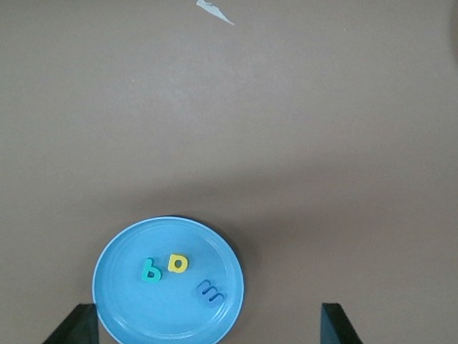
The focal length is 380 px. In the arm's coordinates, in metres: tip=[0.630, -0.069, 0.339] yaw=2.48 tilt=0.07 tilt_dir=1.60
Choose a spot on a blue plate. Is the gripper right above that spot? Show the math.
Blue plate: pixel (169, 285)
Going straight down, the gripper lands at: (215, 178)
Offset right in the image: about -0.067 m
Offset up in the image: about -0.146 m
Image right, in the arm's axes = (cos(yaw), sin(yaw)) = (cos(2.48), sin(2.48)) = (-0.789, 0.614)
Image up, in the arm's axes = (-sin(yaw), cos(yaw)) = (-0.614, -0.789)
Move = offset right * image right + offset up * image up = -0.067 * (-0.789, 0.614) + (-0.146) * (-0.614, -0.789) = (0.143, 0.074) m
Goal = tip + move = (0.630, -0.069) + (0.143, 0.074) = (0.773, 0.005) m
Distance to move = sqrt(0.143^2 + 0.074^2) = 0.161 m
Lined up (within 0.02 m)? 0.161 >= 0.02, so no
